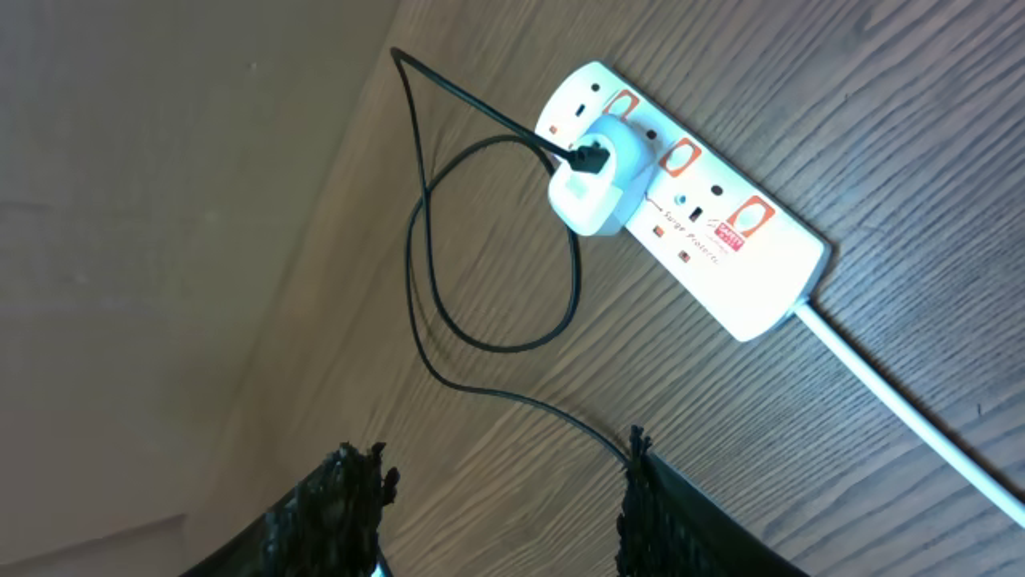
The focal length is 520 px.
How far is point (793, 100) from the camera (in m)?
0.286
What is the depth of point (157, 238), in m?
0.578
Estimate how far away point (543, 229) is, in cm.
41.2
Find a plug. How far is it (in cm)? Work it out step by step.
Location: (599, 183)
Endpoints: (568, 227), (636, 132)
Apparent span = sqrt((636 - 568)^2 + (227 - 132)^2) = 117 px
True span: about 6.9 cm
Depth = focal length * true span / apparent span = 520 * 6.9 / 117 = 30.7 cm
